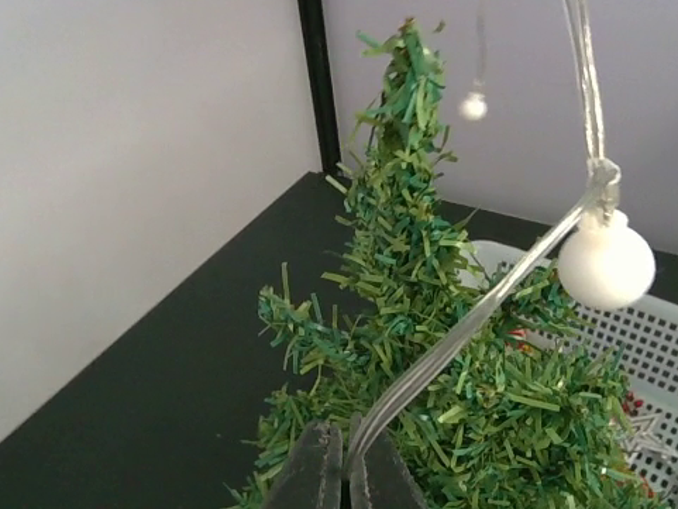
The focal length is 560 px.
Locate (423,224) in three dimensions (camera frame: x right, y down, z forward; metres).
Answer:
(0.024, -0.008, 0.157)

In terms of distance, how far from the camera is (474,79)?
0.846 m

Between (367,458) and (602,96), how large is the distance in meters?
0.808

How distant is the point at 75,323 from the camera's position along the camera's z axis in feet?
2.308

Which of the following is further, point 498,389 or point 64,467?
point 64,467

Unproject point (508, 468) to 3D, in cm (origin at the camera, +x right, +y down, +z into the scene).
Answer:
(6.1, 7.7, 19.7)

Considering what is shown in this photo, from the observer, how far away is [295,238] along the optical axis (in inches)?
35.36

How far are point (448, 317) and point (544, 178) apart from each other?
0.773 metres

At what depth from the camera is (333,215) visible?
93.6cm

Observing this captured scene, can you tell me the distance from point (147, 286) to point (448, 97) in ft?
1.794

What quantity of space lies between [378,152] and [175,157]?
67.8cm

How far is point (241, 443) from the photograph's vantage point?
0.615 meters

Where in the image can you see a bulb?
(605,264)

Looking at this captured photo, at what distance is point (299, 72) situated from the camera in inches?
37.69

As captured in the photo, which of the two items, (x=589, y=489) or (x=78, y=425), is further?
(x=78, y=425)

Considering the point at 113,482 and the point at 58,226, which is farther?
the point at 58,226

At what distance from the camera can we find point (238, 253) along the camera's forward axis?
34.82 inches

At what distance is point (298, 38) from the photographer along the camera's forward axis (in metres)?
0.930

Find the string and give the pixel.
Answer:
(440, 353)
